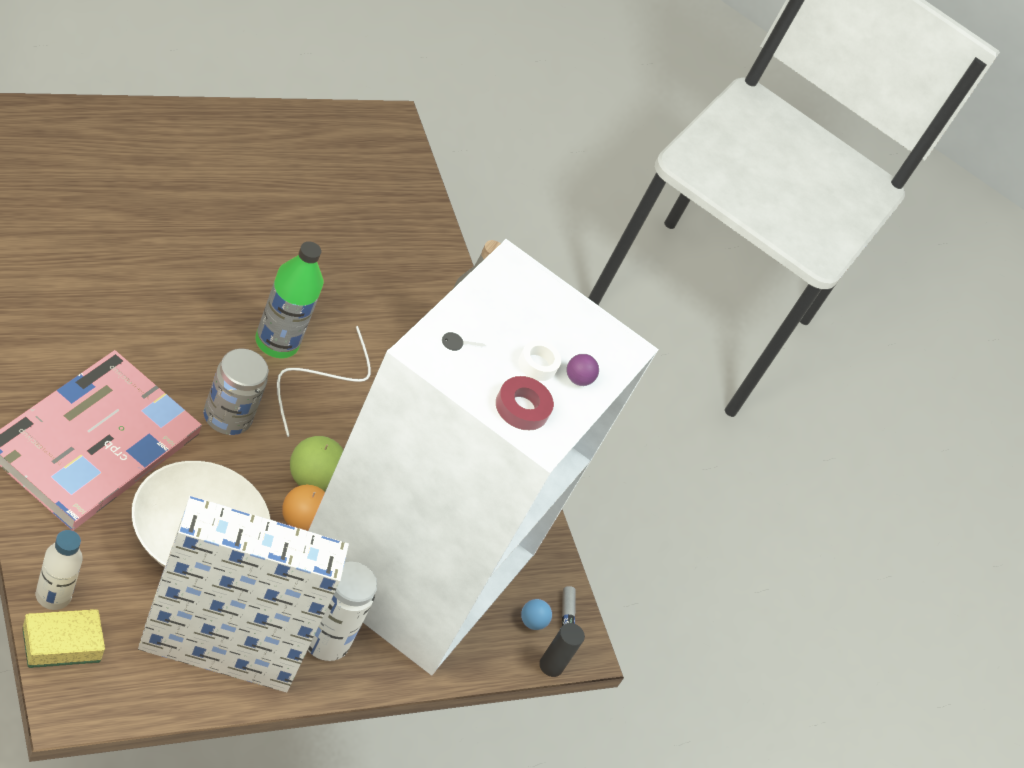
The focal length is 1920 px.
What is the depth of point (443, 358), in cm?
228.8
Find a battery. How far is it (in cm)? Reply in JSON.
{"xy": [568, 605], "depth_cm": 270.8}
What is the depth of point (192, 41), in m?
4.31
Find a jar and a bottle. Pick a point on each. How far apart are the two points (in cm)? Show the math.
Jar: pixel (344, 612), depth ≈ 244.9 cm
Bottle: pixel (291, 303), depth ≈ 274.3 cm
Gap across the image ≈ 41.8 cm
Depth gap = 274.3 - 244.9 = 29.4 cm
Total distance = √(gap across the image² + depth gap²) = √(41.8² + 29.4²) = 51.1 cm
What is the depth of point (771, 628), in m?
3.81
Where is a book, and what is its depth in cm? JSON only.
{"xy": [94, 439], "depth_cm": 261.4}
